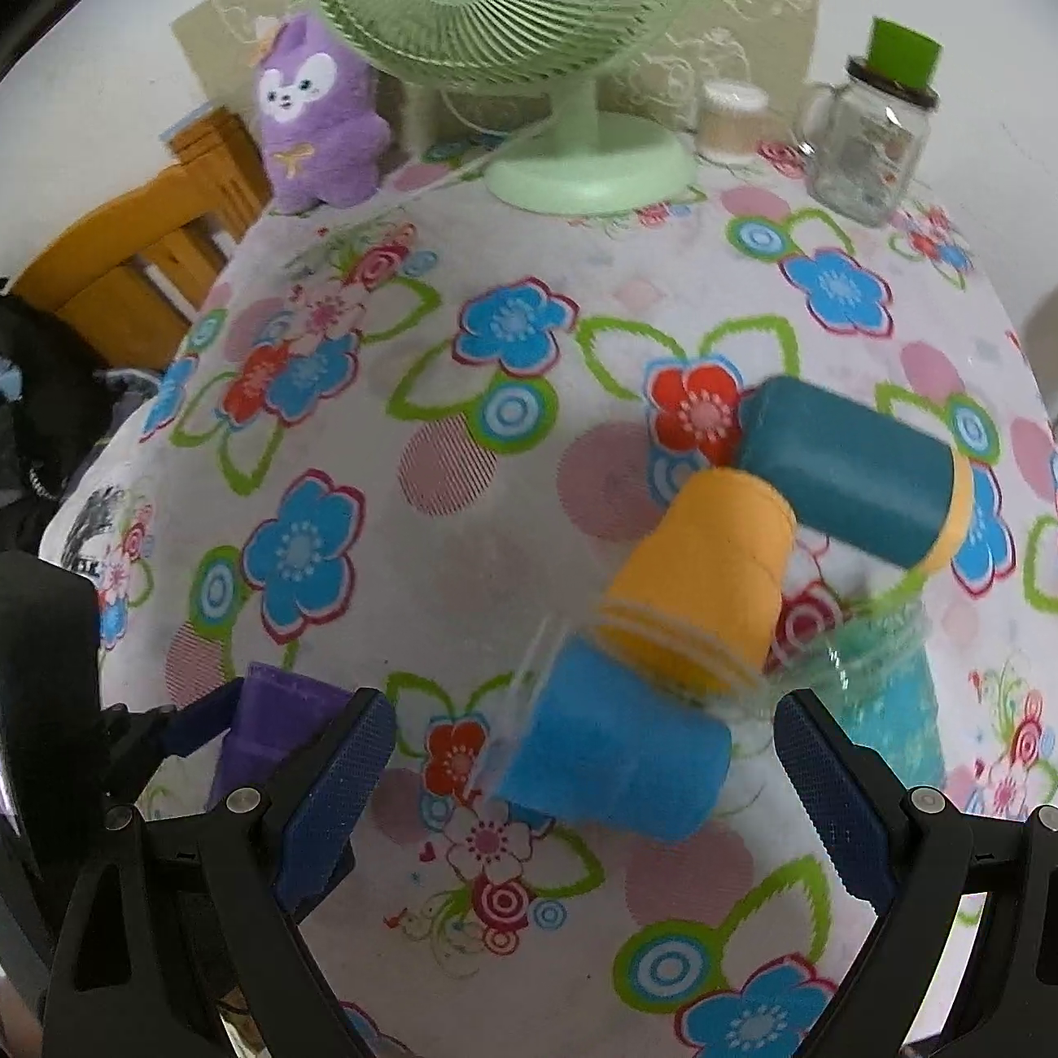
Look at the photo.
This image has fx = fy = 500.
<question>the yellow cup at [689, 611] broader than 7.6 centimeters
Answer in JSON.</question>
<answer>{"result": false}</answer>
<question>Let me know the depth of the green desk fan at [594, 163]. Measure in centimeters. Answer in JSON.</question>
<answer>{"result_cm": 29.8}</answer>
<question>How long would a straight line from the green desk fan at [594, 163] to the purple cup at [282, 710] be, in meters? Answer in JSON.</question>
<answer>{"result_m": 0.407}</answer>
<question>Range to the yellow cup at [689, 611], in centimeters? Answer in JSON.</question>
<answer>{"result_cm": 15.4}</answer>
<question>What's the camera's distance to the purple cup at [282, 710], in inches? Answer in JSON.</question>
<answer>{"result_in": 6.7}</answer>
